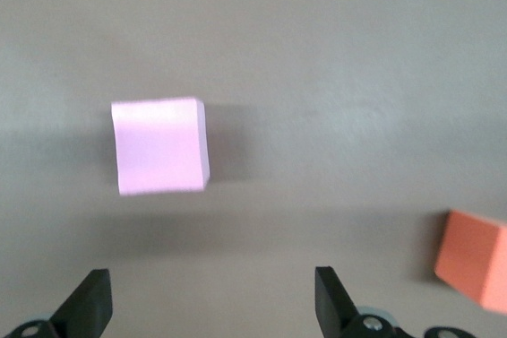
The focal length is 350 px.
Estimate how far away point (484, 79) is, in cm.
29.6
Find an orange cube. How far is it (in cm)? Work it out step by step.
Pixel: (478, 263)
Edges: (475, 301), (495, 221)
Size in the image = sqrt((495 - 475)^2 + (301 - 221)^2) = 82 px
Actual size: about 6.0 cm
Distance = focal length * actual size / size in the image = 350 * 6.0 / 82 = 25.6 cm
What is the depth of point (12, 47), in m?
0.293
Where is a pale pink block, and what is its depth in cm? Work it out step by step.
Pixel: (159, 133)
Edges: (158, 99), (163, 191)
Size in the image = sqrt((163 - 158)^2 + (191 - 99)^2) = 92 px
Actual size: about 6.2 cm
Distance = focal length * actual size / size in the image = 350 * 6.2 / 92 = 23.6 cm
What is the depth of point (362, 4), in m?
0.293
